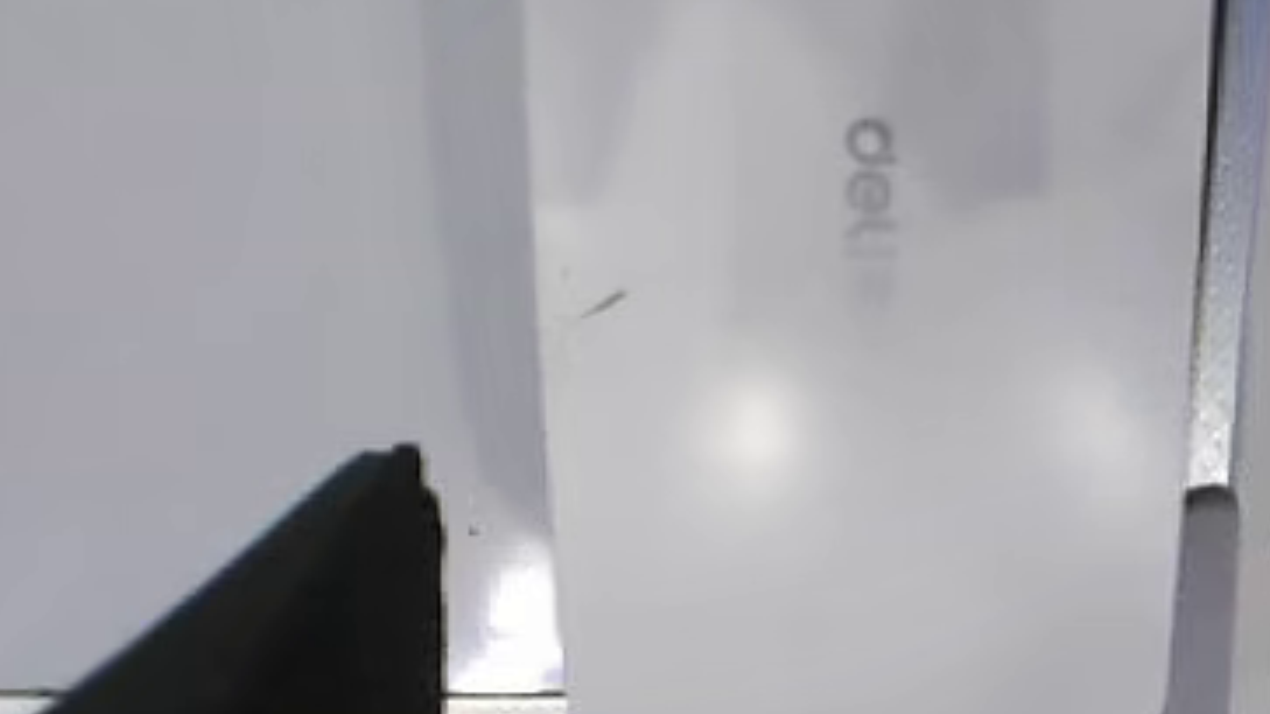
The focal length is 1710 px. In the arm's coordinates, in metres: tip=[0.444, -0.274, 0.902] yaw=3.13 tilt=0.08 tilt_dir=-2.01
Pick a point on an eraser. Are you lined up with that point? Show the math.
Eraser: pixel (862, 113)
Going straight down, the gripper lands at: (836, 323)
Error right in the picture: about 0.003 m
Error up in the picture: about 0.020 m
Picture right, in the arm's axes = (cos(yaw), sin(yaw)) = (cos(3.13), sin(3.13)) = (-1.000, 0.012)
Picture up, in the arm's axes = (-sin(yaw), cos(yaw)) = (-0.012, -1.000)
Move = error right * picture right + error up * picture up = 0.003 * (-1.000, 0.012) + 0.020 * (-0.012, -1.000) = (-0.003, -0.020) m
Target = tip + move = (0.444, -0.274) + (-0.003, -0.020) = (0.441, -0.294) m
Distance to move = sqrt((-0.003)^2 + (-0.020)^2) = 0.02022 m
Lined up (within 0.02 m)? 0.02022 >= 0.02, so no
